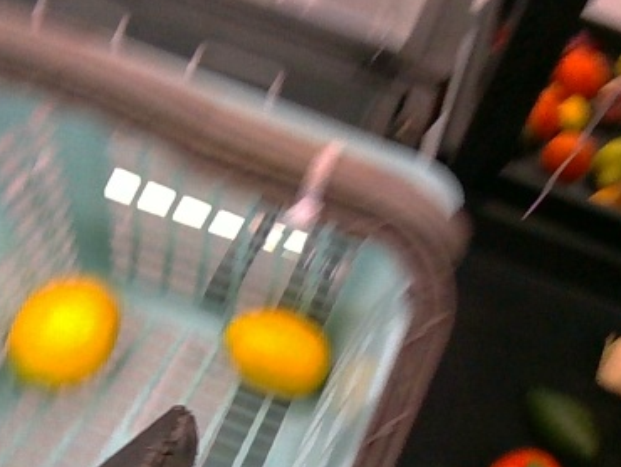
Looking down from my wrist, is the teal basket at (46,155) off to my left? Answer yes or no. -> Yes.
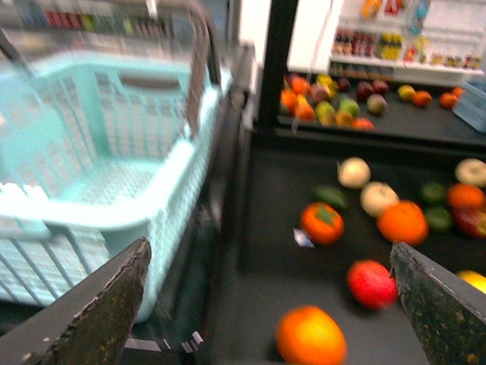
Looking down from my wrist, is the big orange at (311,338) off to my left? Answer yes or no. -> No.
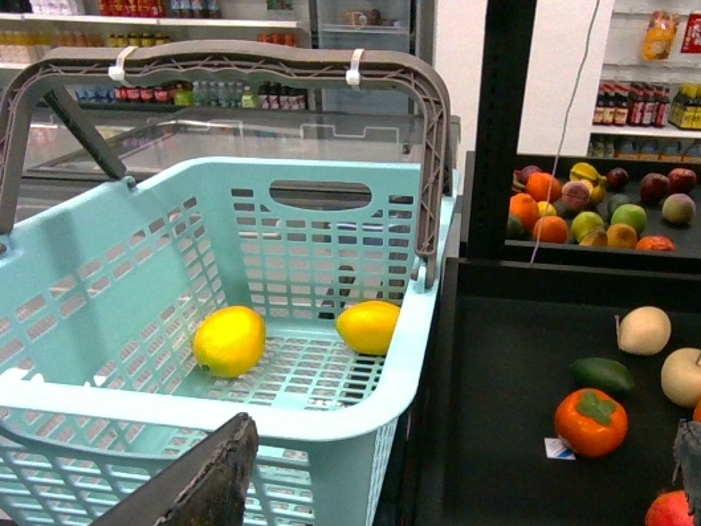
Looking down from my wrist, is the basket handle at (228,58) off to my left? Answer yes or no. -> Yes.
